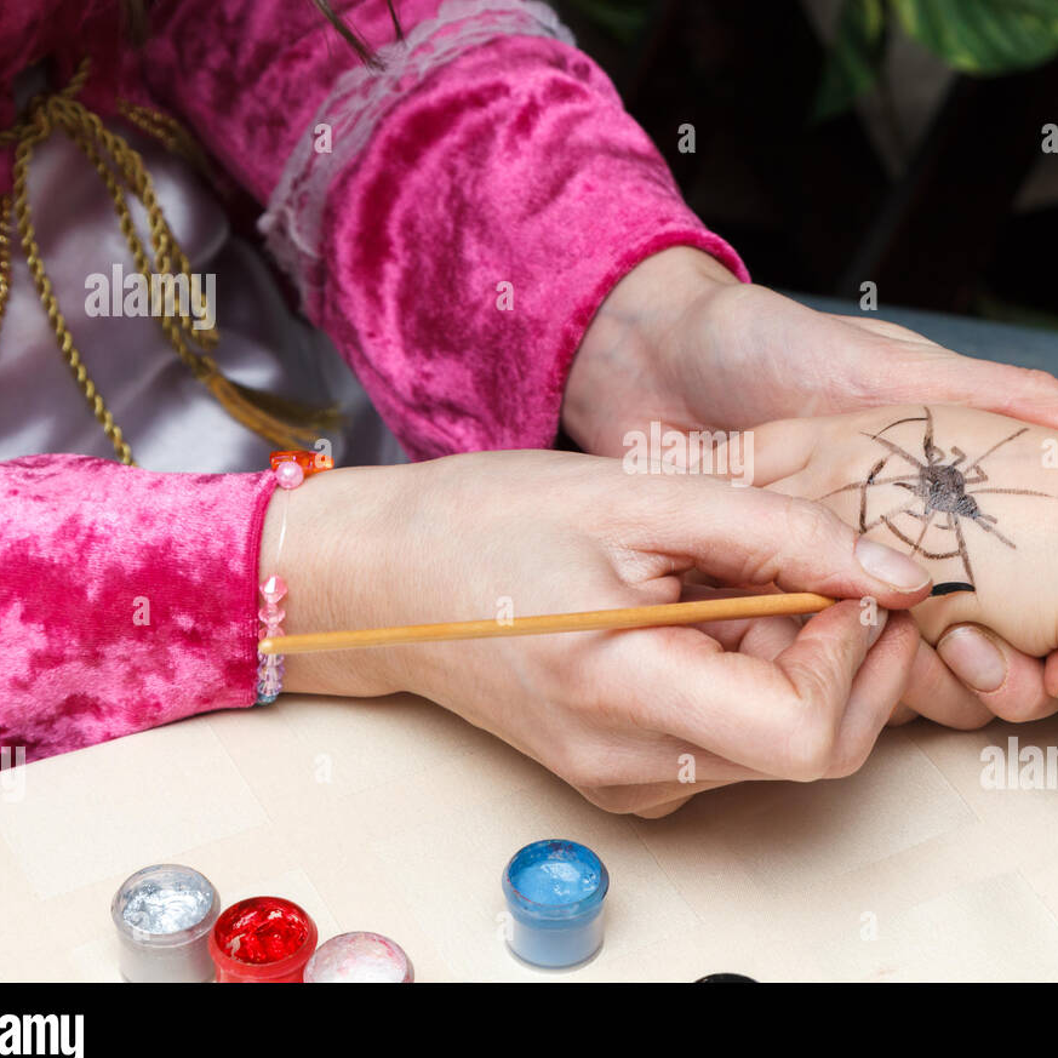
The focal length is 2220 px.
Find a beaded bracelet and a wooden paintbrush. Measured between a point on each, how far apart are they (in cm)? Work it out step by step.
Beaded bracelet: pixel (276, 583), depth ≈ 58.9 cm
Wooden paintbrush: pixel (555, 622), depth ≈ 53.8 cm
Difference in the image plane ≈ 7.7 cm
Depth difference = 58.9 - 53.8 = 5.1 cm
Distance = sqrt(difference in the image plane^2 + depth difference^2) = sqrt(7.7^2 + 5.1^2) = 9.2 cm
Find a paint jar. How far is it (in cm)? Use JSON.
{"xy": [555, 902], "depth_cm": 52.1}
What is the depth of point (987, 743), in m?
0.61
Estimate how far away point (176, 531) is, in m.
0.58
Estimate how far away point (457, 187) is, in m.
0.70
